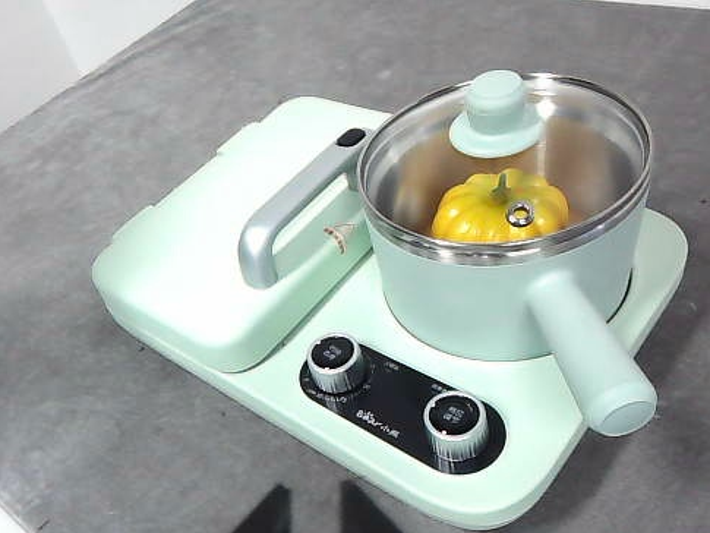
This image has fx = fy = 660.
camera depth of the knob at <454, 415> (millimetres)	352
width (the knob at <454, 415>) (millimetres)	32
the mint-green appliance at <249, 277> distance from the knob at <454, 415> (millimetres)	158
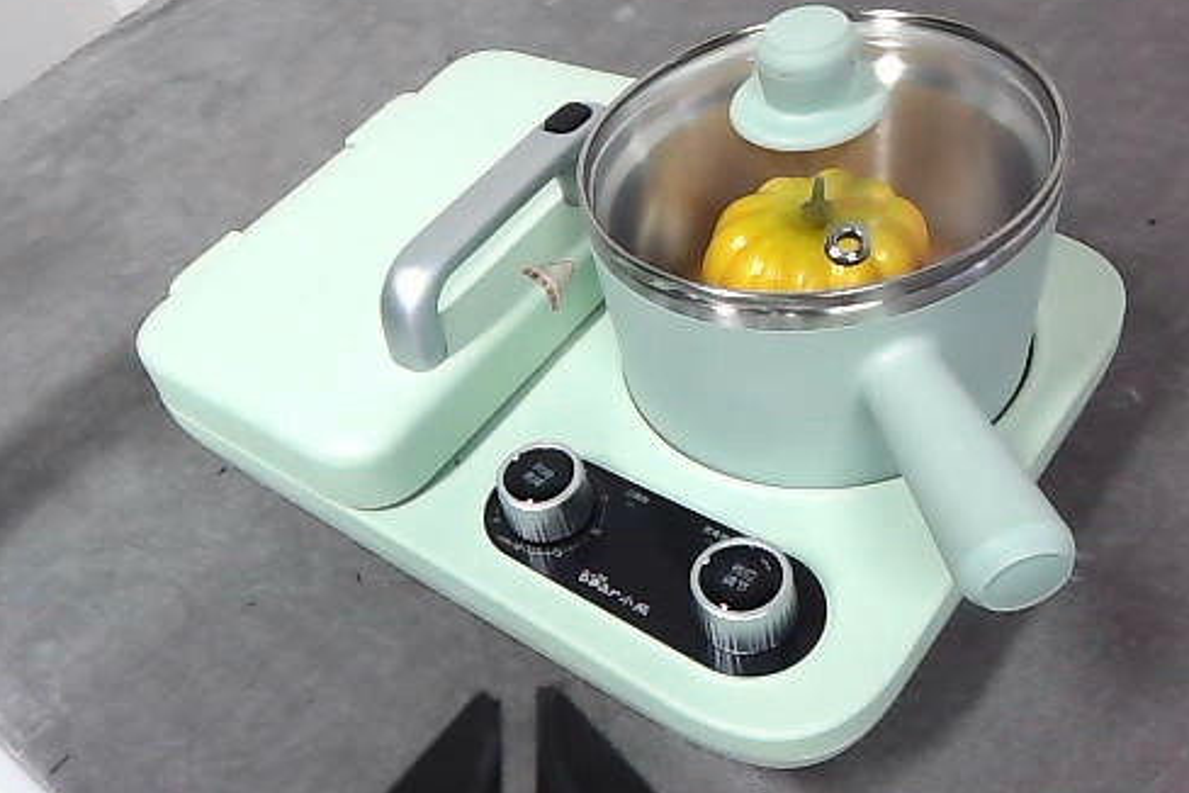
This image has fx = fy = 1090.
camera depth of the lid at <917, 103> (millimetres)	387
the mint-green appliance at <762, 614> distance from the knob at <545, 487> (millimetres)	92
